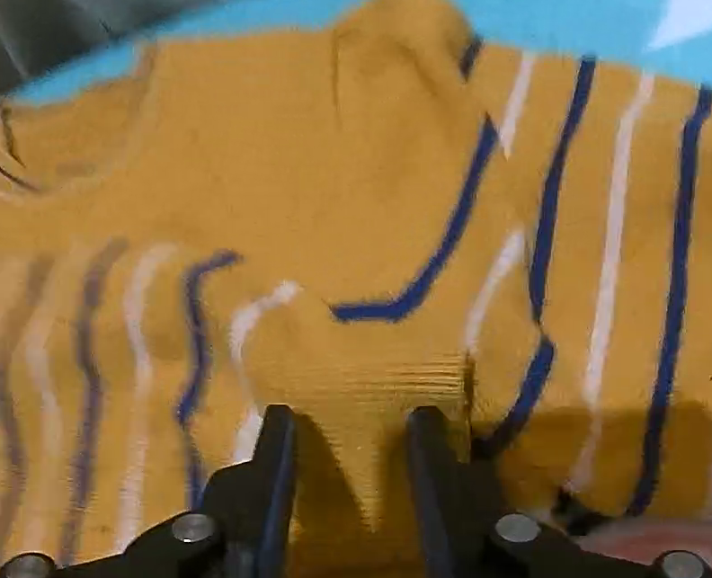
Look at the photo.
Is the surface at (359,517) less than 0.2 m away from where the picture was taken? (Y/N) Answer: Y
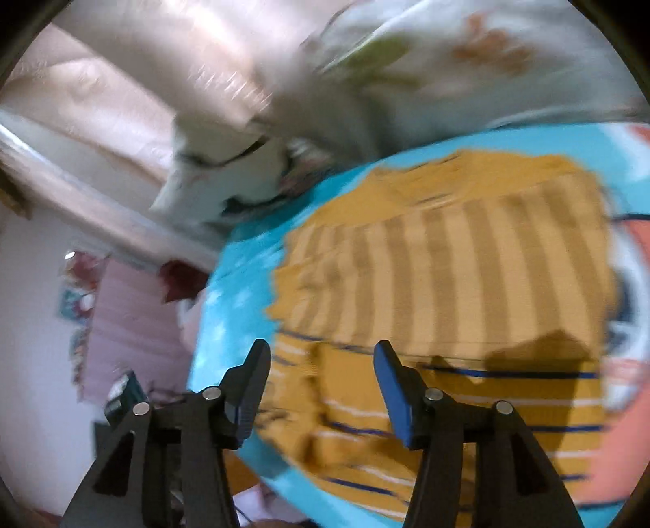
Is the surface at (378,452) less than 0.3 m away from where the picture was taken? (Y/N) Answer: Y
